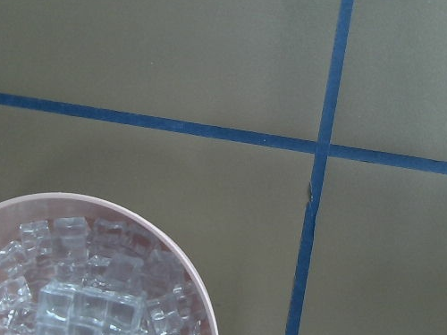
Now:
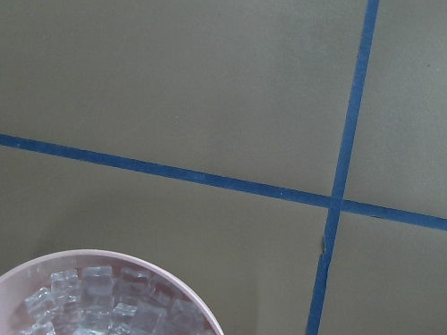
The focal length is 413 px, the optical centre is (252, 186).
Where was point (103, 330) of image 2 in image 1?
[78, 283]
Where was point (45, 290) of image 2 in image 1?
[15, 244]
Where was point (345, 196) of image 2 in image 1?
[332, 141]
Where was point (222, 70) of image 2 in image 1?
[198, 11]
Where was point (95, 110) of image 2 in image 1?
[66, 59]
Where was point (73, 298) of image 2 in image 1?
[45, 251]
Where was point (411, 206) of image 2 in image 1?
[403, 149]
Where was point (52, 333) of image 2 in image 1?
[25, 288]
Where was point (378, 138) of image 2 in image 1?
[366, 78]
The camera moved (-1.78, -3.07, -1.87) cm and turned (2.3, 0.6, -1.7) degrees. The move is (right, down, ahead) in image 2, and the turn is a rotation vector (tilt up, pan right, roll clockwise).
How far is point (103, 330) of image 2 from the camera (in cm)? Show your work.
Same point in image 1: (78, 283)
Lens distortion: small
Without the rotation = (78, 283) rotated by (-2.3, -0.6, 1.7) degrees = (68, 296)
Parallax in x = 68 - 103 = -35 px
Pixels from centre = 68 - 252 = -184 px
Depth = (focal length * move right - pixels from centre * move ahead) / parallax = (413 * (-1.78) - (-184) * (-1.87)) / (-35) = (-735.14 - 344.08) / (-35) = -1079.22 / (-35) = 30.8 cm
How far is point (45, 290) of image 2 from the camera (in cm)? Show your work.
Same point in image 1: (15, 244)
Lens distortion: small
Without the rotation = (15, 244) rotated by (-2.3, -0.6, 1.7) degrees = (6, 254)
Parallax in x = 6 - 45 = -39 px
Pixels from centre = 6 - 252 = -246 px
Depth = (focal length * move right - pixels from centre * move ahead) / parallax = (413 * (-1.78) - (-246) * (-1.87)) / (-39) = (-735.14 - 460.02) / (-39) = -1195.16 / (-39) = 30.6 cm
